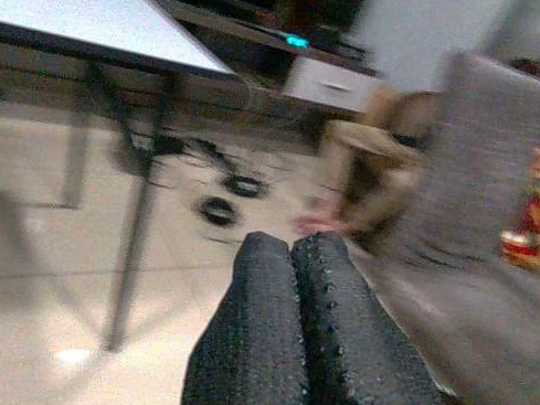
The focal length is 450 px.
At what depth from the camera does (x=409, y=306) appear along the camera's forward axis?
0.89m

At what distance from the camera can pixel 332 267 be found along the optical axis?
0.08 meters

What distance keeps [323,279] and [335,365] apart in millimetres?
18

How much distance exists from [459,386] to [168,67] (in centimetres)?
73.5

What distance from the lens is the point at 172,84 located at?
70.5 centimetres

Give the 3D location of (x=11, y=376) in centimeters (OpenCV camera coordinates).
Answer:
(-51.1, 34.5, 85.4)

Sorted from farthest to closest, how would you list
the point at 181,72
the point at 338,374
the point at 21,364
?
the point at 21,364 → the point at 181,72 → the point at 338,374

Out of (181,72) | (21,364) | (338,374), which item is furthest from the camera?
(21,364)

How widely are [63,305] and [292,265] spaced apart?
1089 mm

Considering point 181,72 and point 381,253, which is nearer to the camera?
point 181,72

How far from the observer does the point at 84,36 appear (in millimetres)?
620

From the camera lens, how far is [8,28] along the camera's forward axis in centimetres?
55.7

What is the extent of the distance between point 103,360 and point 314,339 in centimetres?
101.1

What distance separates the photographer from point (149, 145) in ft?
2.48

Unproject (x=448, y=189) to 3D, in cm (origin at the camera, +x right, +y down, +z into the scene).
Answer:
(37.8, -2.8, 94.6)

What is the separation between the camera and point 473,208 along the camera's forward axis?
1012mm

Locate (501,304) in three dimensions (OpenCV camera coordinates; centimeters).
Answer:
(51.5, 22.6, 98.8)

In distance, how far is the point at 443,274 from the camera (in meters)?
1.01

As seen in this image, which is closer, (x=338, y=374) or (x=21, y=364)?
(x=338, y=374)

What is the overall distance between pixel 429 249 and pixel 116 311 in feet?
2.29

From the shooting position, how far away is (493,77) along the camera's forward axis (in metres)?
0.89

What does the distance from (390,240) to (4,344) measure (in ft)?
2.75
